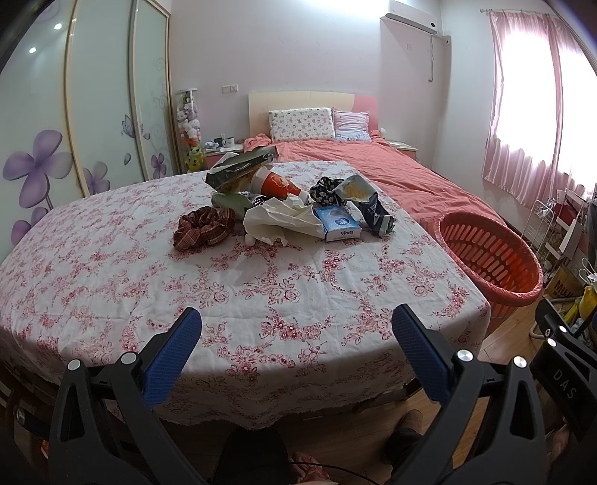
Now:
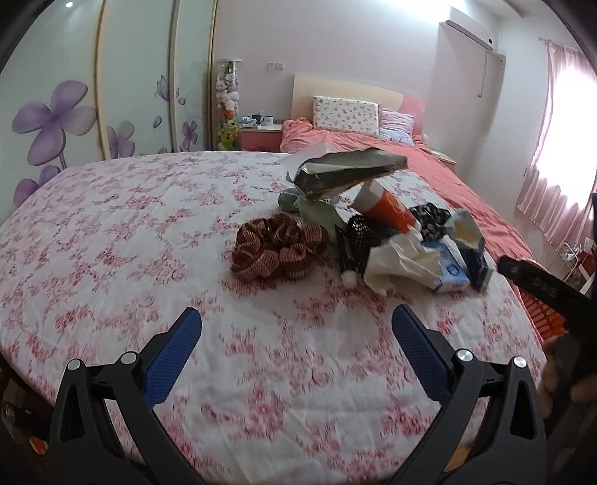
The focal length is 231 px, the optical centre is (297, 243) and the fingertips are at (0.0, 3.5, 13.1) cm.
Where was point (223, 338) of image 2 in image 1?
[164, 282]
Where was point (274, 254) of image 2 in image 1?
[197, 230]
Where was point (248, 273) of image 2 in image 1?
[181, 244]
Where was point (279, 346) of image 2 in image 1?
[196, 282]
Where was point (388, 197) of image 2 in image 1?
[273, 178]
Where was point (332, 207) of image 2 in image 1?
[243, 197]
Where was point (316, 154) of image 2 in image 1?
[222, 161]
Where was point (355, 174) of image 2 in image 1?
[244, 167]
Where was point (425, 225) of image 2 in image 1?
[318, 194]
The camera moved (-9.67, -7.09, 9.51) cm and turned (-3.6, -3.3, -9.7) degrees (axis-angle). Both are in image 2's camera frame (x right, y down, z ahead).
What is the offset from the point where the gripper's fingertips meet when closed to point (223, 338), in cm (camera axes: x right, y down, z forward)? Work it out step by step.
Same point in image 1: (164, 282)
Lens distortion: large, but it has little effect on this depth
Corrected for the turn = (164, 282) rotated by (3.6, 3.3, 9.7) degrees = (179, 245)
Parallax in y = 245 - 338 = -93 px
Pixels from centre = 245 - 243 = 2 px
Depth = (focal length · move down - pixels from centre · move ahead) / parallax = (231 · (-7.09) - 2 · 9.51) / (-93) = (-1637.79 - 19.02) / (-93) = -1656.81 / (-93) = 17.8 cm
Right of the camera ≈ -6.3 cm
Down from the camera ≈ 8.1 cm
Offset = (right, down, depth) - fingertips = (-6.3, 8.1, 17.8) - (0.0, 3.5, 13.1) = (-6.3, 4.6, 4.7) cm
Between the fingers? no
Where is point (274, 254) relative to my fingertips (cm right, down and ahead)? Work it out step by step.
Same point in image 1: (197, 230)
Lens distortion: too large to triangulate
Estimated depth ≈ 21.9 cm
Right of the camera = (x - centre x) · depth / focal length = (274 - 297) · 21.9 / 231 = -2.2 cm
Down from the camera = (y - centre y) · depth / focal length = (254 - 243) · 21.9 / 231 = 1.0 cm
Offset = (right, down, depth) - fingertips = (-2.2, 1.0, 21.9) - (0.0, 3.5, 13.1) = (-2.2, -2.5, 8.8) cm
Between the fingers? no
